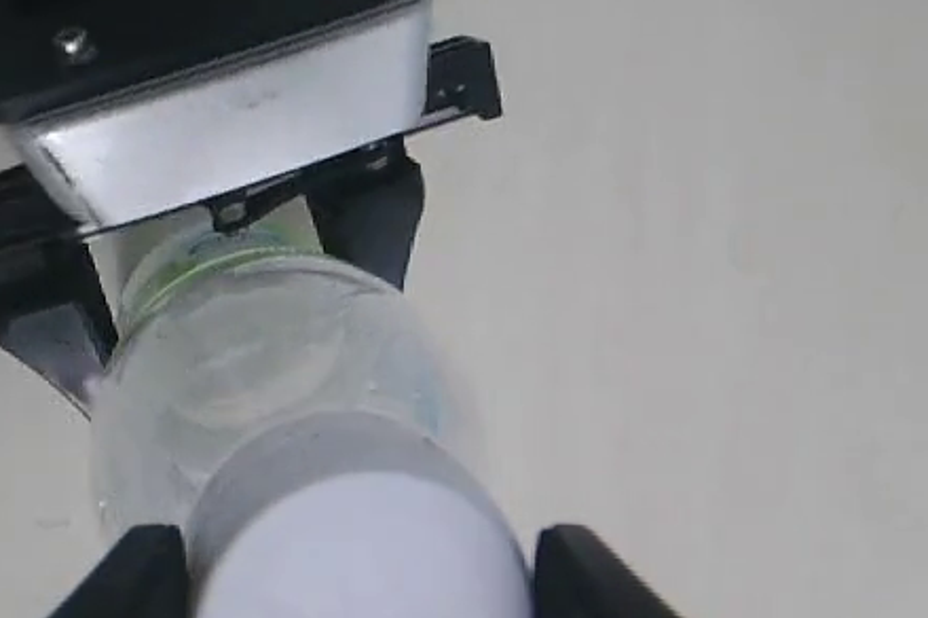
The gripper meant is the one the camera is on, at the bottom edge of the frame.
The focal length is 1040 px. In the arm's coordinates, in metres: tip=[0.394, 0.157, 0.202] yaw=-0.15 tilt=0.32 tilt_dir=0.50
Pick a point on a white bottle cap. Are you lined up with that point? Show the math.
White bottle cap: pixel (354, 612)
Going straight down, the gripper lands at: (166, 304)
Gap right in the image: about -0.006 m (measured in the arm's xy plane; from this camera angle, the point appears right of the landing spot)
Gap up in the image: about 0.009 m (measured in the arm's xy plane; from this camera angle, the point appears below the landing spot)
Image right, in the arm's axes = (cos(yaw), sin(yaw)) = (cos(-0.15), sin(-0.15)) = (0.989, -0.149)
Image up, in the arm's axes = (-sin(yaw), cos(yaw)) = (0.149, 0.989)
Move = gap right * image right + gap up * image up = -0.006 * (0.989, -0.149) + 0.009 * (0.149, 0.989) = (-0.005, 0.010) m
New position = tip + move = (0.394, 0.157) + (-0.005, 0.010) = (0.389, 0.167) m
Length of the move = sqrt((-0.005)^2 + 0.010^2) = 0.011 m
Lined up (within 0.02 m)? 0.011 < 0.02, so yes
